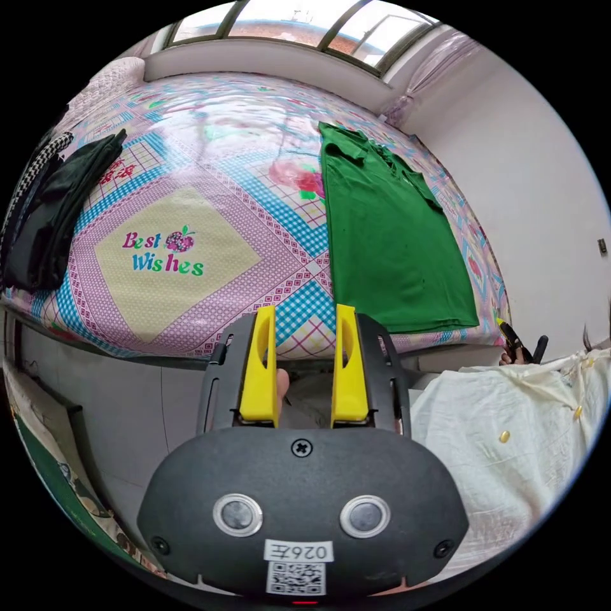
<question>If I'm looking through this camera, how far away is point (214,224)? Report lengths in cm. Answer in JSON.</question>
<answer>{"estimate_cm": 19.2}</answer>
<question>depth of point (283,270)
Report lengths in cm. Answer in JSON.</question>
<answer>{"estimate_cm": 21.6}</answer>
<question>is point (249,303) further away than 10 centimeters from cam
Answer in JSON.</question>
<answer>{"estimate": true}</answer>
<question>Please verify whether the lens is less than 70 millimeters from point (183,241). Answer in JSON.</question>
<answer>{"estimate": false}</answer>
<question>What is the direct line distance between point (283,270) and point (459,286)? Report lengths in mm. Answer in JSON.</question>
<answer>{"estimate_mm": 516}</answer>
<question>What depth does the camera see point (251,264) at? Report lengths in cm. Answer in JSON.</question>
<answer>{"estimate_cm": 20.1}</answer>
